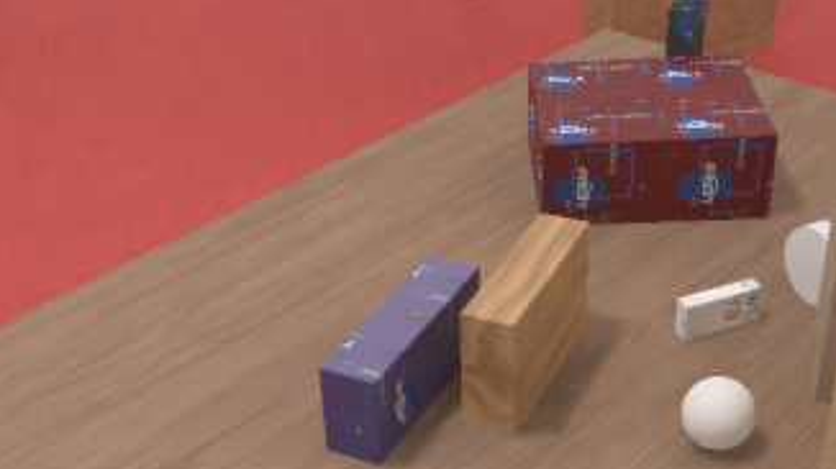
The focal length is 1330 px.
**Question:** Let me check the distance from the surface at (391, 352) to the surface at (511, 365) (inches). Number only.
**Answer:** 2.8

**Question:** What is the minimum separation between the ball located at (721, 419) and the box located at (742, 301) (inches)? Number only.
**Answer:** 3.3

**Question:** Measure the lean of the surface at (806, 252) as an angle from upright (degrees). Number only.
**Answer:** 0

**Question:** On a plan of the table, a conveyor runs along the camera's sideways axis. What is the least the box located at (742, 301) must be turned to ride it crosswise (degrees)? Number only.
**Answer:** 68

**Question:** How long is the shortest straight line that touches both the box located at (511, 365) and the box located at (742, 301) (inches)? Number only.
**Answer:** 2.3

